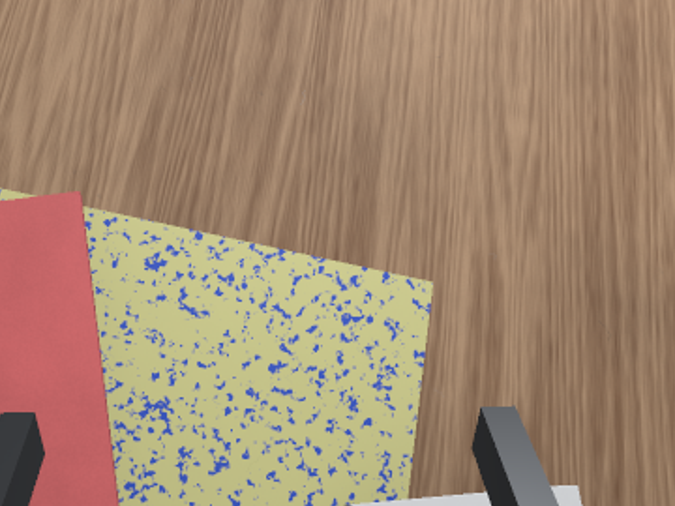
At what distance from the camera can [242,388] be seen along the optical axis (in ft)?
0.714

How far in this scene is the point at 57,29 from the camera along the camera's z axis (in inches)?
9.67

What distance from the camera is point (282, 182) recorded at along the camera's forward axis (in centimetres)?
24.4

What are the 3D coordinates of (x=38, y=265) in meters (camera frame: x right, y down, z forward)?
(-0.092, 0.004, 0.211)

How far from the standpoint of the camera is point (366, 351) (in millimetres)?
230

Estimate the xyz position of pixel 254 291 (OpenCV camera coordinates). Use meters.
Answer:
(-0.027, 0.012, 0.229)

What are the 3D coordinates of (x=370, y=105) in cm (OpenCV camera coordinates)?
(1.1, -5.3, 26.1)

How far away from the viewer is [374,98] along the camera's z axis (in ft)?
0.860

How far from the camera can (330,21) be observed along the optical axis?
0.269 m

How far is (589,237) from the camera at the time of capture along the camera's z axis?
0.855 feet

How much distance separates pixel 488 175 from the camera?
26.1 centimetres

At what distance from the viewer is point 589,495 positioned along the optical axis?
9.05 inches
